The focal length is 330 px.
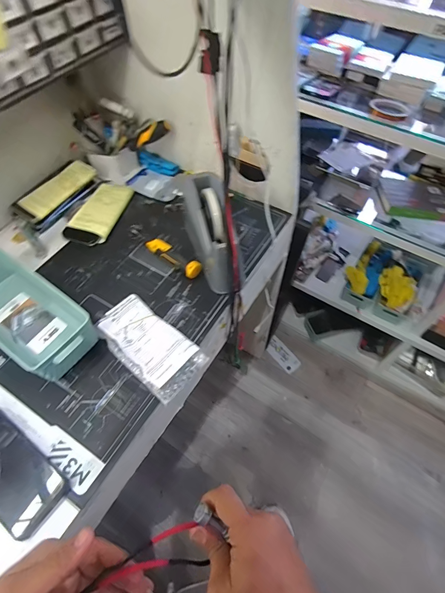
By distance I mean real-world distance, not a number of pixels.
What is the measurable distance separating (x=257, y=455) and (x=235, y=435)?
0.318 ft

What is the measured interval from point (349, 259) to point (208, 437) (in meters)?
0.816

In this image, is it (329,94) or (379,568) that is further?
(379,568)

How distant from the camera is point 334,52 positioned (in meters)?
0.812

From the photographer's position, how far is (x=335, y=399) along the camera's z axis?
123.5cm

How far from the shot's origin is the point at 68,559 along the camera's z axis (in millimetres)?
270

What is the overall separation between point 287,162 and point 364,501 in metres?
1.114

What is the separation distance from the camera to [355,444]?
1.169 meters

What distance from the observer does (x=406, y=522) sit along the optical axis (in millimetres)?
1038

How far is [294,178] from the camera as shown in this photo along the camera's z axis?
61.6 cm

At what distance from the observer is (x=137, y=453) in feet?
1.630

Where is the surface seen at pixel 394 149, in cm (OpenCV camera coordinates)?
(95.8, -81.8, 183.1)

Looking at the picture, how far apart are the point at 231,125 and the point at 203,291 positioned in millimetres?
295

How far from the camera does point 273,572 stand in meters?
0.271

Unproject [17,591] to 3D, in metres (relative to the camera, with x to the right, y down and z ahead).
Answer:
(-0.155, 0.223, 0.249)

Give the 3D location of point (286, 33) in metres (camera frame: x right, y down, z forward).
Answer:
(0.089, -0.363, 0.454)

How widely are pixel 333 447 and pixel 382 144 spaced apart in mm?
1440

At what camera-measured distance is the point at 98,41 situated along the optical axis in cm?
53.7

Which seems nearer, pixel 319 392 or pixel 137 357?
pixel 137 357

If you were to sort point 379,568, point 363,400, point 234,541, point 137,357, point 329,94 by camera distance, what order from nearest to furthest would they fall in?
1. point 234,541
2. point 137,357
3. point 329,94
4. point 379,568
5. point 363,400

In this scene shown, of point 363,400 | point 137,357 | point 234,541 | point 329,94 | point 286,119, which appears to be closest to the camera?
point 234,541

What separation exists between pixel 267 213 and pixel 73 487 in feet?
1.599

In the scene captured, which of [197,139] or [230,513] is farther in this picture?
[197,139]
